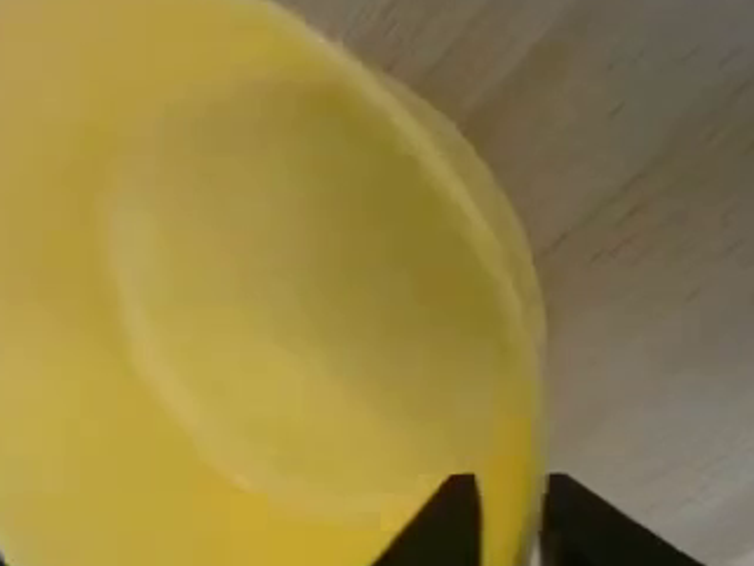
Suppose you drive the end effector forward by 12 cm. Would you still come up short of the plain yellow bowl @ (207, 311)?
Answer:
no
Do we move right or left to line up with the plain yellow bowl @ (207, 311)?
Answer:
left
